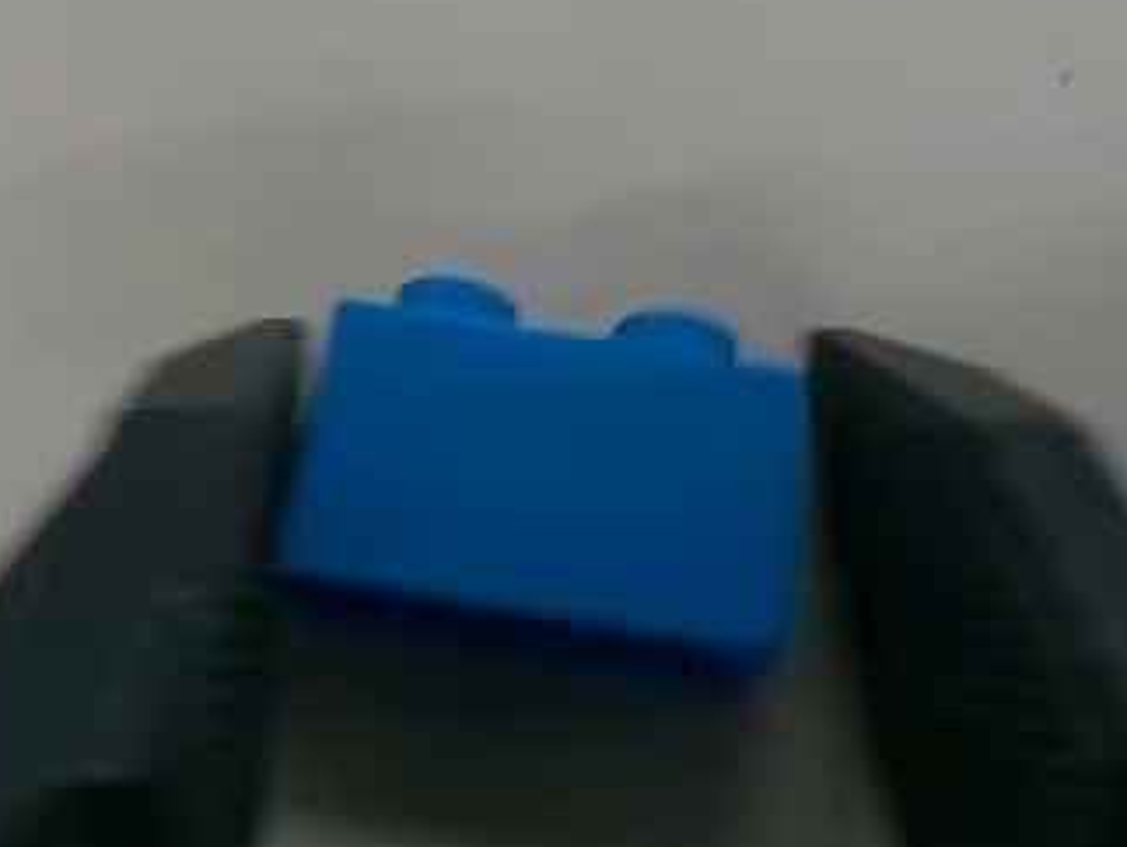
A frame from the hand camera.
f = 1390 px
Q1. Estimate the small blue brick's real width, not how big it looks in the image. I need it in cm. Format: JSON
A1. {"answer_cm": 2.0}

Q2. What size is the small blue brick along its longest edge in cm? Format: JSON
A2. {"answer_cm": 3.2}

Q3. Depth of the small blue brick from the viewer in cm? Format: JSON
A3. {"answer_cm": 8.9}

